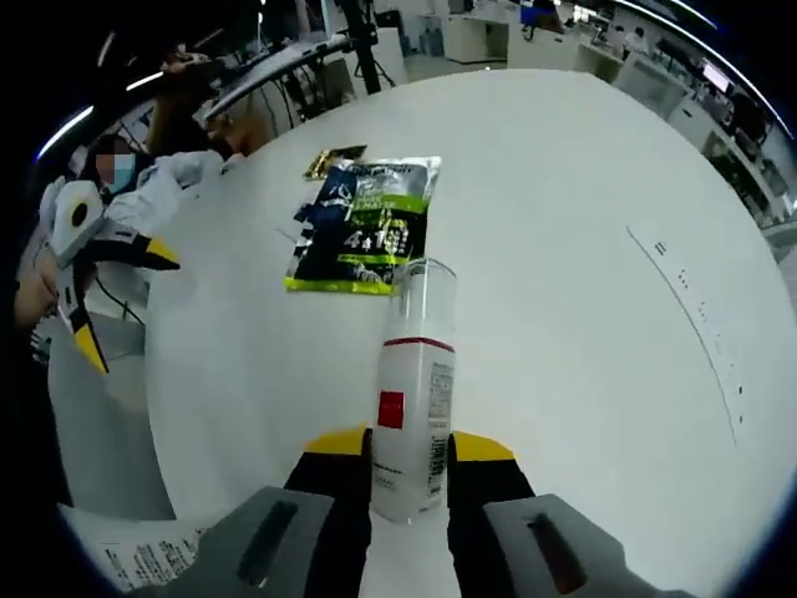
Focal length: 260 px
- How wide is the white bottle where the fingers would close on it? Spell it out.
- Three centimetres
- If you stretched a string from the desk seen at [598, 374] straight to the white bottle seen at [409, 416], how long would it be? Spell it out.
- Fourteen centimetres
